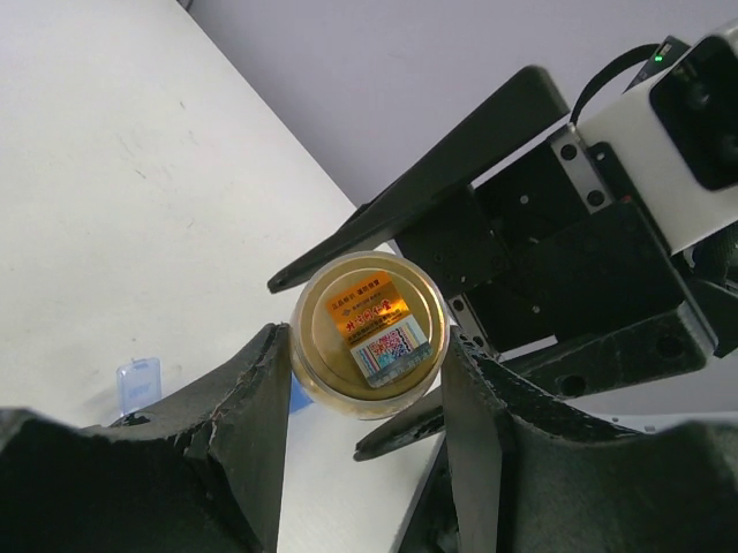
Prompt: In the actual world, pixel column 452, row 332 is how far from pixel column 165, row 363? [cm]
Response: 28.6cm

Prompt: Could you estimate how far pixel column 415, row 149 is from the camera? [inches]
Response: 26.1in

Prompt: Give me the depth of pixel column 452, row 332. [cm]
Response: 13.2cm

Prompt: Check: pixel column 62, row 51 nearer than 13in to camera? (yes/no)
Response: no

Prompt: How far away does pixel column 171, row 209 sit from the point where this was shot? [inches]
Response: 17.2in

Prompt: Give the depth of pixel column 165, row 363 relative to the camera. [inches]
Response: 13.7in

